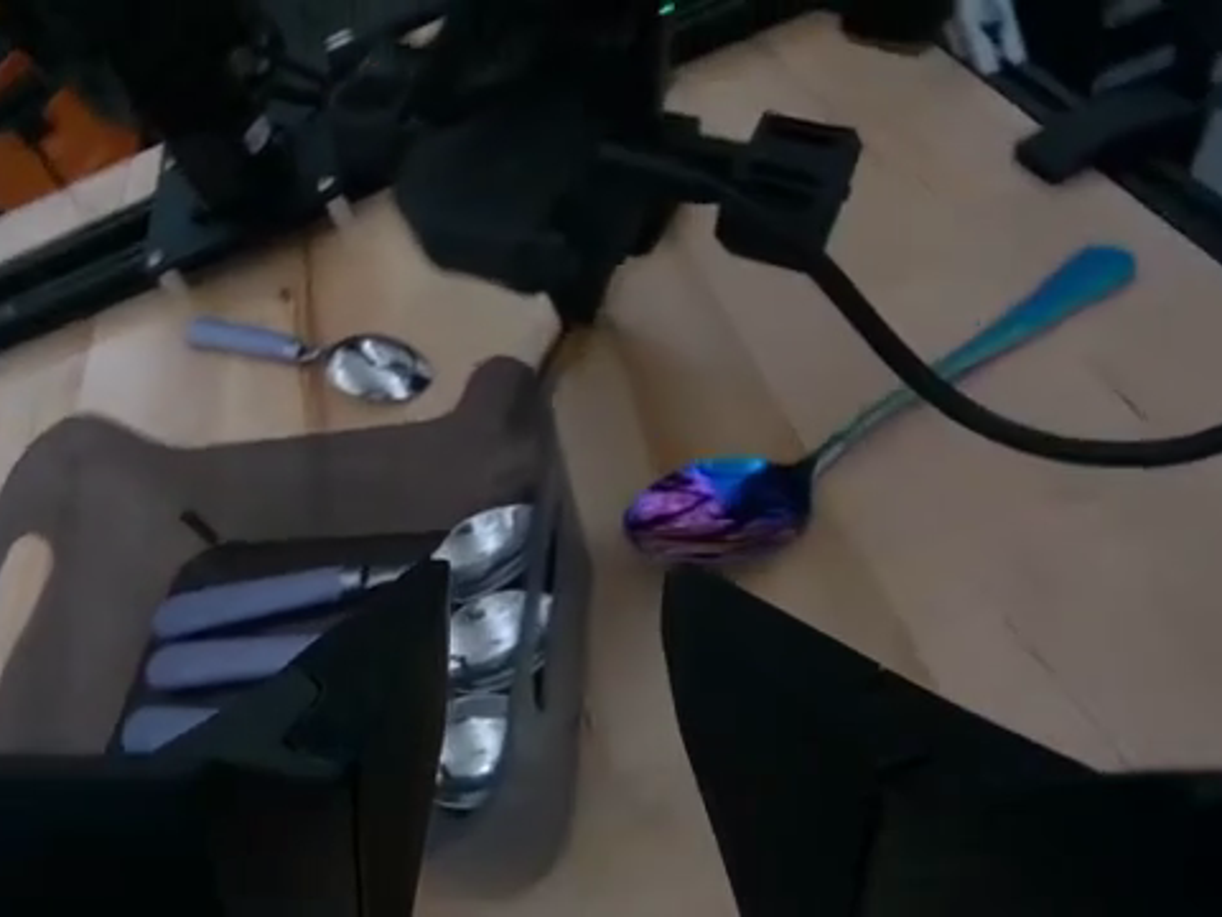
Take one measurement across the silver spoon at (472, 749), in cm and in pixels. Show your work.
Actual size ≈ 3.2 cm
Edges: (463, 811), (481, 693)
Size in the image = √((481 - 463)² + (811 - 693)²) = 119 px
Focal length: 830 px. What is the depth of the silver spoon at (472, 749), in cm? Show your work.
Distance = focal length × actual size / size in the image = 830 × 3.2 / 119 = 22.3 cm
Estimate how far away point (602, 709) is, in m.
0.250
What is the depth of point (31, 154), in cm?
214.1
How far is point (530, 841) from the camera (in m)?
0.231
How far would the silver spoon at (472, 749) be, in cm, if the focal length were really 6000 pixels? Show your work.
Distance = focal length × actual size / size in the image = 6000 × 3.2 / 119 = 161.3 cm
